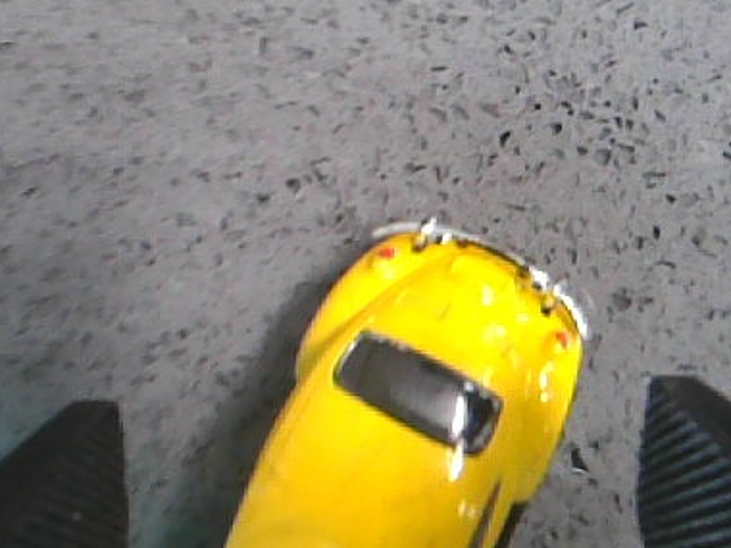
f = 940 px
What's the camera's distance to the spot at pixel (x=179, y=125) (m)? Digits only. 0.196
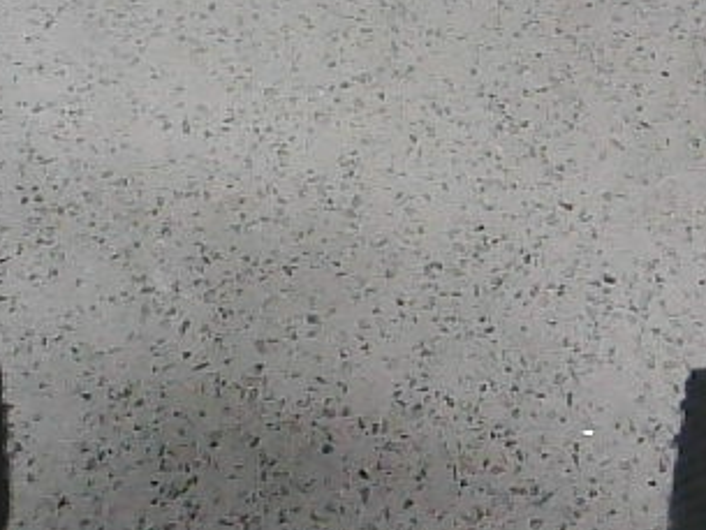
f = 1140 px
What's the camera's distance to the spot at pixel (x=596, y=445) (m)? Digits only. 0.285
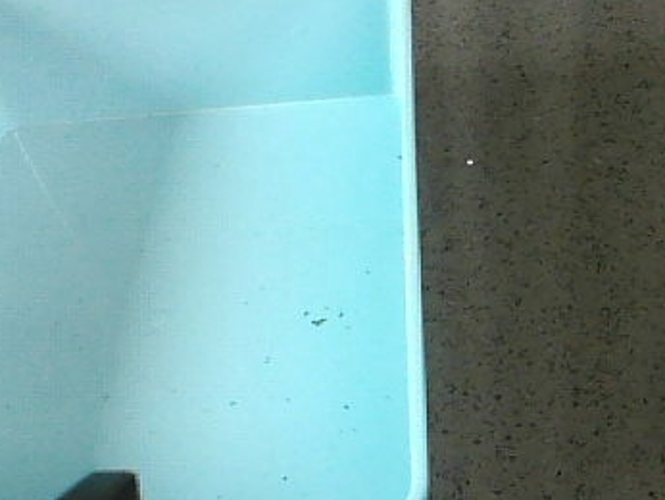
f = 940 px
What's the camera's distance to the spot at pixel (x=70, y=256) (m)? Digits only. 0.460
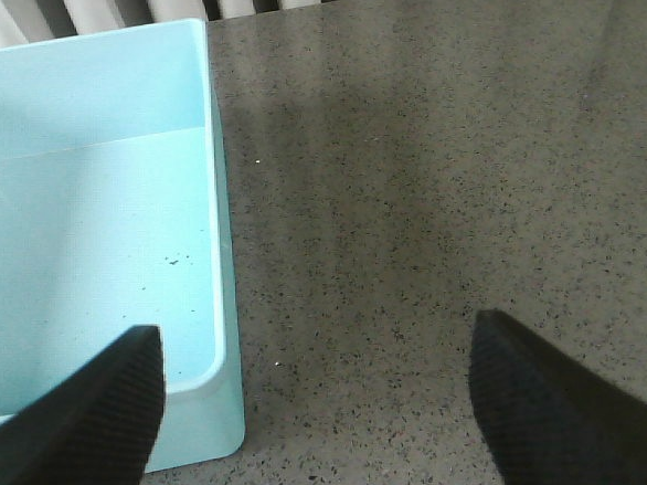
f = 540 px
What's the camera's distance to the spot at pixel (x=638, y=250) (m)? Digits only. 0.372
